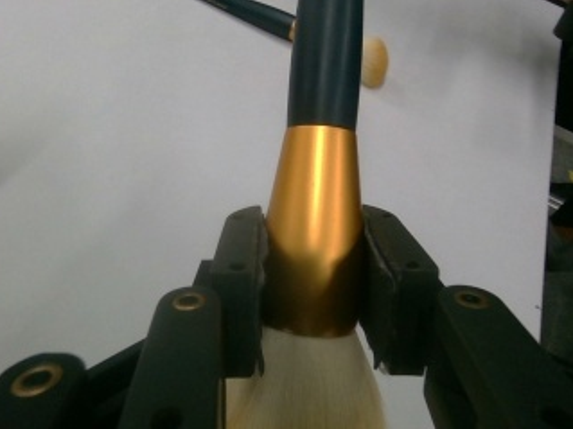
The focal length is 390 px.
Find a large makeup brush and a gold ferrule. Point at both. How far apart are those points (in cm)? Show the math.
Large makeup brush: at (315, 390), depth ≈ 6.9 cm
Gold ferrule: at (315, 223), depth ≈ 7.4 cm
Offset across the image ≈ 2.9 cm
Depth offset = 7.4 - 6.9 = 0.5 cm
Straight-line distance = √(offset across the image² + depth offset²) = √(2.9² + 0.5²) = 2.9 cm
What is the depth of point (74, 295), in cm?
16.7
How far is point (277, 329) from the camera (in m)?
0.07
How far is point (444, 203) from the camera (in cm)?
24.5
